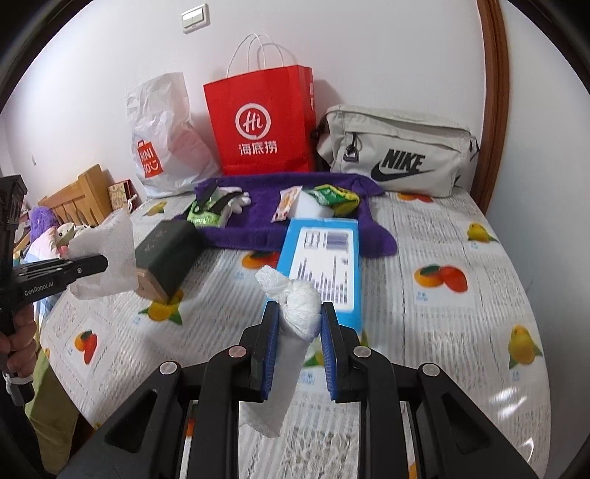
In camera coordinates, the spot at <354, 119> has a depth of 40 cm.
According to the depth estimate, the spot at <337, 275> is 22 cm from the camera.
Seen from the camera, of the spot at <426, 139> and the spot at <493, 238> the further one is the spot at <426, 139>.
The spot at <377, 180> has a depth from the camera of 44 cm.
